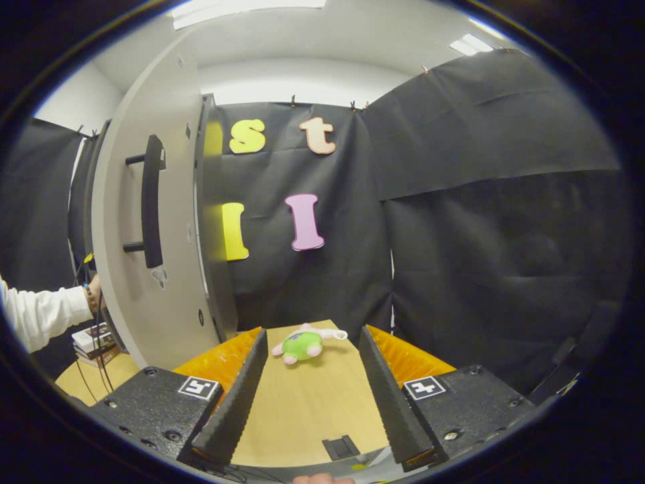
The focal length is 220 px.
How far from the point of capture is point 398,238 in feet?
3.018

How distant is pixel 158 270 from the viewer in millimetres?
203

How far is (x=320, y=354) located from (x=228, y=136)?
1094 mm

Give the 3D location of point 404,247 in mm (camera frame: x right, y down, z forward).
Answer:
(363, 27, 897)

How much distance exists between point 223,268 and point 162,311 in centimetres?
43.9

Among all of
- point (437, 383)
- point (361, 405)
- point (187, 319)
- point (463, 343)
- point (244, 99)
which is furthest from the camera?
point (244, 99)

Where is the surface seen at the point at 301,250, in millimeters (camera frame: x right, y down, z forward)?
(-89, 40, 897)

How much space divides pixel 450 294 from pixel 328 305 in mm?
543

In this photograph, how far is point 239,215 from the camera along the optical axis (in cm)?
82.8

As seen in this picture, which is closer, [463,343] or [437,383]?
[437,383]

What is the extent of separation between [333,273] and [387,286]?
0.285m

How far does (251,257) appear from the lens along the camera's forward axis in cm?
84.2

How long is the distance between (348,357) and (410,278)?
0.484 m

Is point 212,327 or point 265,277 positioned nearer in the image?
point 212,327

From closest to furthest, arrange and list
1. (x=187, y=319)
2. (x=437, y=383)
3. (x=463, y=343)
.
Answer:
(x=437, y=383), (x=187, y=319), (x=463, y=343)

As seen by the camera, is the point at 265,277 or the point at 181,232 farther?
the point at 265,277

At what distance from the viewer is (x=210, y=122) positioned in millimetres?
440

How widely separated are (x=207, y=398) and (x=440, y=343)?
986mm

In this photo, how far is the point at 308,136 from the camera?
0.917 metres

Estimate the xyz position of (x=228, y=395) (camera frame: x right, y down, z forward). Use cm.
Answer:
(-3.9, 7.4, 6.2)

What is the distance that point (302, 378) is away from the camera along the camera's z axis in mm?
494

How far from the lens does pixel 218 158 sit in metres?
0.639

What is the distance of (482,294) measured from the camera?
58.1 cm
